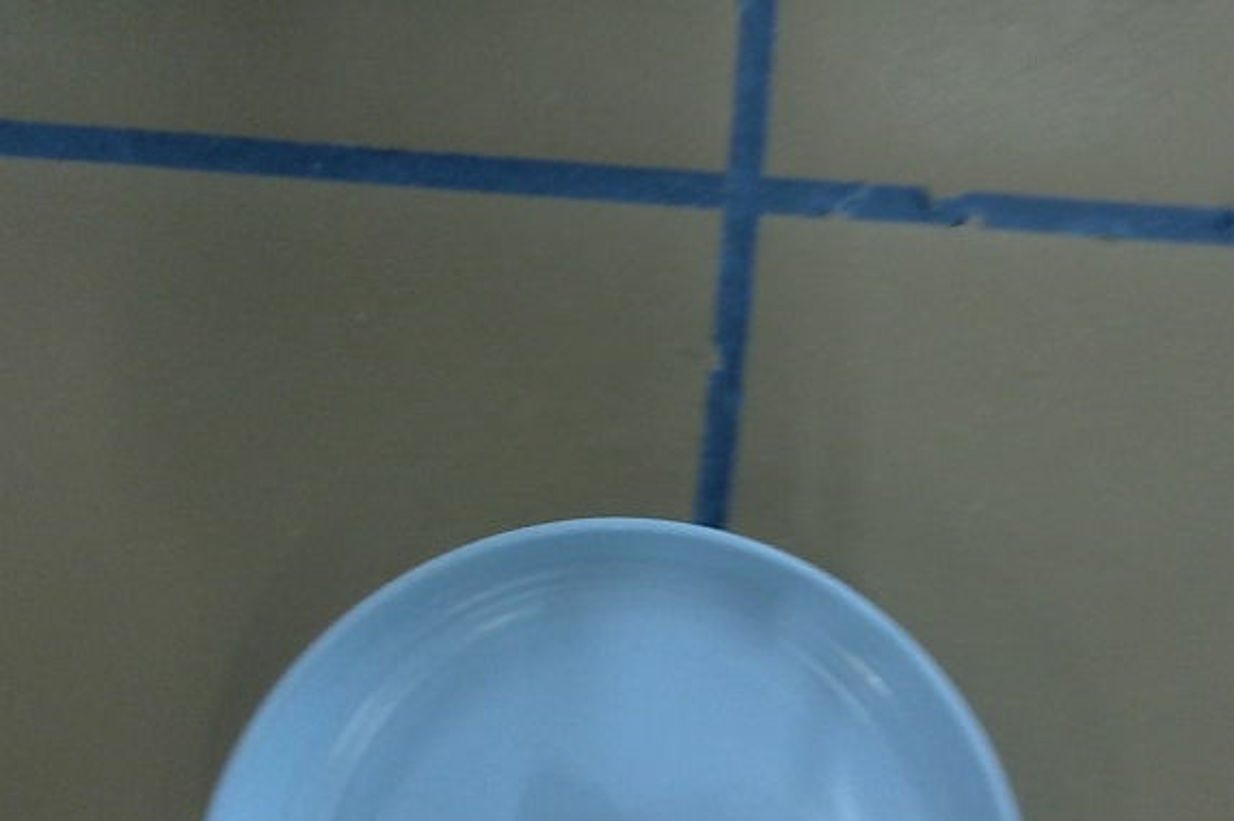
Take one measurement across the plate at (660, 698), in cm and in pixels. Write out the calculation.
Real size ≈ 17.7 cm
Edge pixels: (236, 751), (990, 751)
Size in the image = 990 - 236 = 754 px
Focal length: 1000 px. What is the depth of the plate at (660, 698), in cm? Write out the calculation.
Depth = focal length · real size / size in the image = 1000 · 17.7 / 754 = 23.5 cm
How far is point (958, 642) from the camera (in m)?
0.261
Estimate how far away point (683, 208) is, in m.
0.263
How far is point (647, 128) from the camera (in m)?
0.264
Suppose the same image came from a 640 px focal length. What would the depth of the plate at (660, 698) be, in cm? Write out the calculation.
Depth = focal length · real size / size in the image = 640 · 17.7 / 754 = 15.0 cm
